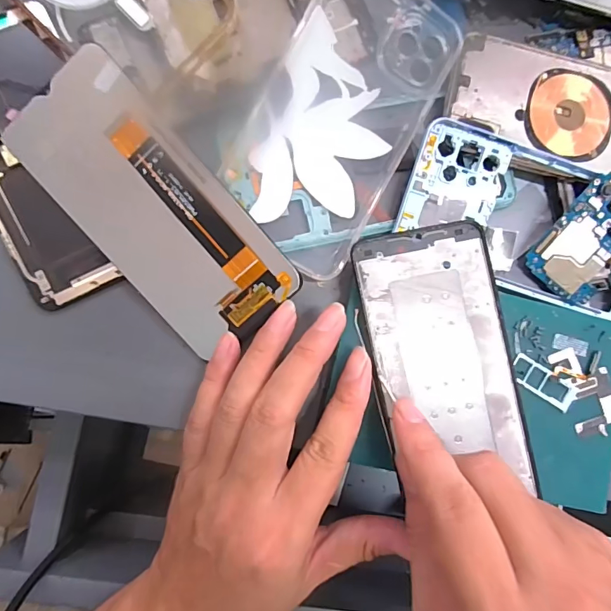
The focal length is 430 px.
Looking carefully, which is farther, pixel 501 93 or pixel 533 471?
pixel 501 93

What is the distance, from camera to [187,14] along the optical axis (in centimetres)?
24.3

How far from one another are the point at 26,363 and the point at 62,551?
0.436 feet

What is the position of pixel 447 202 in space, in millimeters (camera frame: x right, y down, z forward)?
(81, -58, 241)

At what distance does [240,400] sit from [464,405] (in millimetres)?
115

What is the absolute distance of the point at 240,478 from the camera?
202 millimetres

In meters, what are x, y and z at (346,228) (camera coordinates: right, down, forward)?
(0.024, -0.043, 0.243)

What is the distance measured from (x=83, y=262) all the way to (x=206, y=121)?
0.10 metres

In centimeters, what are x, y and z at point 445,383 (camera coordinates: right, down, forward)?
(7.4, 4.1, 22.3)

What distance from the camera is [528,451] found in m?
0.22

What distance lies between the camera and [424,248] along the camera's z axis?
0.748 ft

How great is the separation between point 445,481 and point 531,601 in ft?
0.15

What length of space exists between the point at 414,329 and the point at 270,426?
0.09 metres

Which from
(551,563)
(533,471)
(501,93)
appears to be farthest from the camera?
(501,93)

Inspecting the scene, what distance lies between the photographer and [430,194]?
0.24 metres

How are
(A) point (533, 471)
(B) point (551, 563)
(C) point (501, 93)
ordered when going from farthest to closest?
1. (C) point (501, 93)
2. (A) point (533, 471)
3. (B) point (551, 563)

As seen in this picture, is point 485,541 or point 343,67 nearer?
point 485,541

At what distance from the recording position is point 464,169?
23.9cm

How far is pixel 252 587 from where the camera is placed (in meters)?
0.19

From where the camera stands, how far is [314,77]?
23.6 cm

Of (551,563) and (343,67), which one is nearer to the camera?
(551,563)

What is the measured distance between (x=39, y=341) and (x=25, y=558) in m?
0.14

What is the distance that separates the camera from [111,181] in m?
0.23
